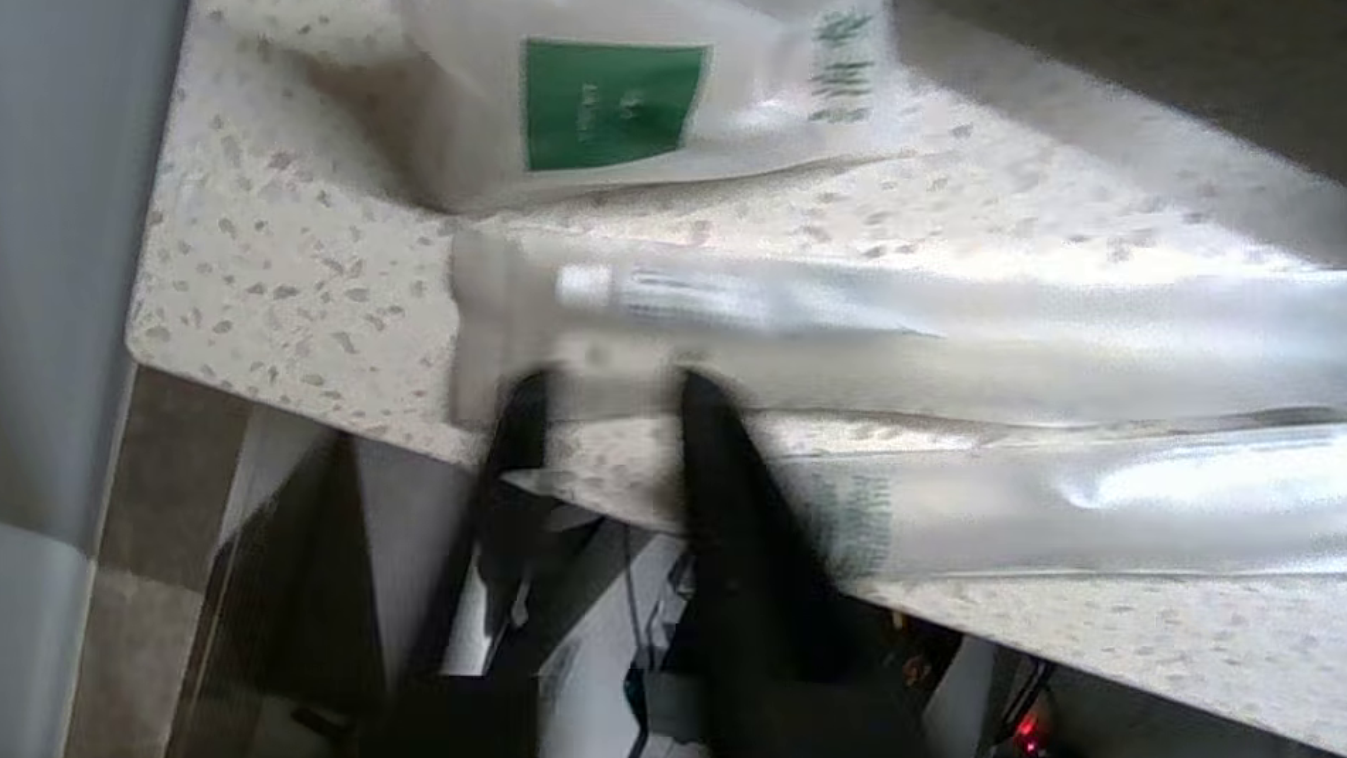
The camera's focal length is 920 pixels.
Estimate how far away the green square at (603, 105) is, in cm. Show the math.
Physical size ≈ 2.8 cm
Endpoints: (524, 105), (693, 105)
Size in the image = 693 - 524 = 169 px
Depth = focal length × physical size / size in the image = 920 × 2.8 / 169 = 15.2 cm
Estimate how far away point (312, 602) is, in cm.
123.0
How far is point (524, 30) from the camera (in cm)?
13.9
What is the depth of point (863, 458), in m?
0.195
